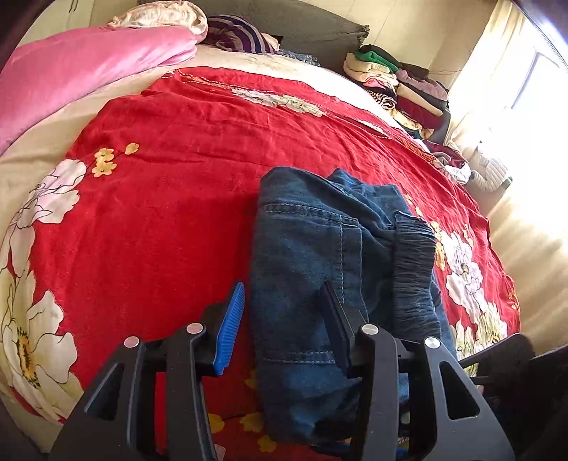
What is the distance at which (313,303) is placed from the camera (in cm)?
11.7

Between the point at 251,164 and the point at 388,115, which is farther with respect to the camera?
the point at 388,115

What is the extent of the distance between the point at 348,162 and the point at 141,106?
30.2 cm

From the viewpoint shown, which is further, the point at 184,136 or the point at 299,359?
the point at 184,136

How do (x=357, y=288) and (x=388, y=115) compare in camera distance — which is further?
(x=388, y=115)

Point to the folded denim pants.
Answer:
(319, 269)

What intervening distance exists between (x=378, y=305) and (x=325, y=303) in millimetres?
46

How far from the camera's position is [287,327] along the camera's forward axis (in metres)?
0.109

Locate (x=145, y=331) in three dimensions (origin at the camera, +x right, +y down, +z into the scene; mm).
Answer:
(-83, 58, 103)

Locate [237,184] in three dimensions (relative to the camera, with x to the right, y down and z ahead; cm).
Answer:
(-4.2, -4.6, 19.6)

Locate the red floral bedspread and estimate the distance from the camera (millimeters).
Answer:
(159, 198), 160 millimeters

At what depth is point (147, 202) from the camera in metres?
0.154

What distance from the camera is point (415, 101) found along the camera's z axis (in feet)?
4.301

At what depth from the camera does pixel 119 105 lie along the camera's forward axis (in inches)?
7.45

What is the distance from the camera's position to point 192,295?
5.03 inches

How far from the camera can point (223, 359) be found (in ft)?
0.233

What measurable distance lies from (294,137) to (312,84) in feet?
2.120

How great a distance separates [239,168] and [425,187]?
387 mm

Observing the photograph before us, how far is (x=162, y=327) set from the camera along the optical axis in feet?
0.359
